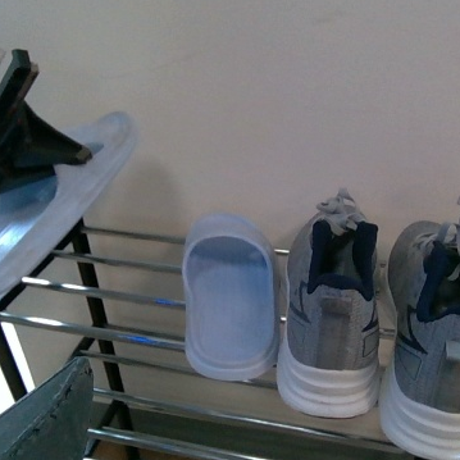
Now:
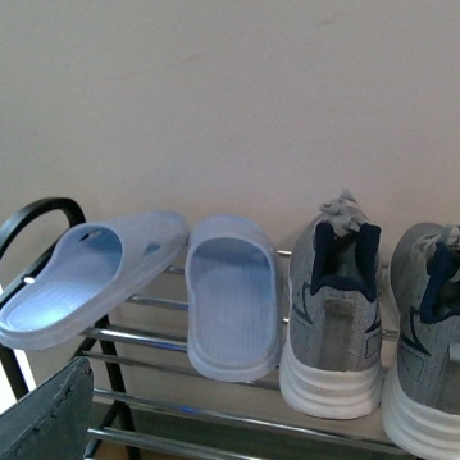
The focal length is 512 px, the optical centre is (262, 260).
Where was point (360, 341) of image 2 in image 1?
[357, 340]
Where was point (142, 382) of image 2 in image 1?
[141, 381]
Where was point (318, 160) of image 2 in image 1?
[315, 159]
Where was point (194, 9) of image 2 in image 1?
[190, 7]
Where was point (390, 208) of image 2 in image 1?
[389, 206]
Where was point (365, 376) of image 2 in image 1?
[362, 374]
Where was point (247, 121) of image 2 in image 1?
[245, 119]
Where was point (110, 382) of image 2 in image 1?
[109, 381]
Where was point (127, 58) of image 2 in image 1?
[124, 56]
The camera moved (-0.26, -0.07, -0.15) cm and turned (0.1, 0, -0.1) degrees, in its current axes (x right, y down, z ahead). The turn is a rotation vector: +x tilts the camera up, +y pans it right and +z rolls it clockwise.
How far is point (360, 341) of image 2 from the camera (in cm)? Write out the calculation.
In image 1: (357, 340)
Lens distortion: small
With the camera's turn undone = (357, 340) rotated by (-0.1, 0, 0.1) degrees = (357, 341)
Shift in x = 357 - 360 = -3 px, too small to triangulate
Depth: about 38.0 cm
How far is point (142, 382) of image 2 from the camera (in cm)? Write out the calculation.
In image 1: (141, 381)
Lens distortion: small
With the camera's turn undone = (141, 381) rotated by (-0.1, 0, 0.1) degrees = (141, 382)
Shift in x = 141 - 142 = -1 px, too small to triangulate
Depth: about 78.7 cm
